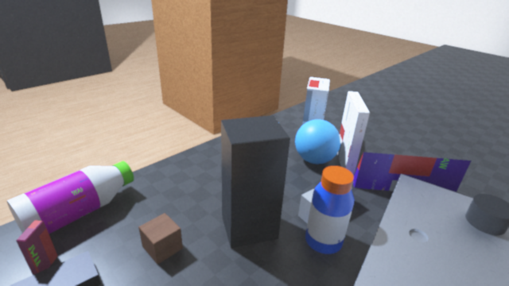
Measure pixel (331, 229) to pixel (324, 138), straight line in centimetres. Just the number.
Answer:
15.7
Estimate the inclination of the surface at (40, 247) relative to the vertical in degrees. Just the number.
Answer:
0
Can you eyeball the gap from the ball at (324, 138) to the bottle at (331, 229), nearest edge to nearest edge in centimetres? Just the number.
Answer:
10.6
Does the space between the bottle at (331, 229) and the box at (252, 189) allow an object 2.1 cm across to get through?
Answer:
yes
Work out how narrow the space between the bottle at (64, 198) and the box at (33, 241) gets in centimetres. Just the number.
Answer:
1.5
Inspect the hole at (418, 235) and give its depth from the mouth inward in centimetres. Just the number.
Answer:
0.3
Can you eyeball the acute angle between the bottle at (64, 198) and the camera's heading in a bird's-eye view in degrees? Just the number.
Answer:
39
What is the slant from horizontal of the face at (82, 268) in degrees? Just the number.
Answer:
0
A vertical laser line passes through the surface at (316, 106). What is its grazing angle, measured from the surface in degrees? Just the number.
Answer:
0
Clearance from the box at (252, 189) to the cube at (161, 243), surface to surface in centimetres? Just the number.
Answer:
4.9
